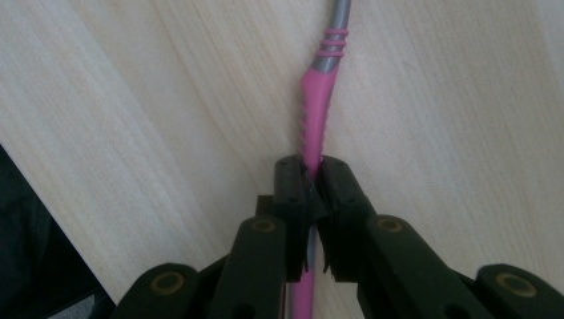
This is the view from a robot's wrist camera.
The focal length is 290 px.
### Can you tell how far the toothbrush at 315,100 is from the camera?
9.1 centimeters

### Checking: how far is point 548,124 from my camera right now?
11.1 centimeters

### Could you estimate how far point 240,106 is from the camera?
10.7 centimeters

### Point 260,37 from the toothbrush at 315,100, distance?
3.3 centimeters

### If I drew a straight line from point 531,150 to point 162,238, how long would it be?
15.2 centimeters

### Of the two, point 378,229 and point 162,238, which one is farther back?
point 162,238

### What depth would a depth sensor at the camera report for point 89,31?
10.1 centimeters

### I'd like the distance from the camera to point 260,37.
10.2 centimeters

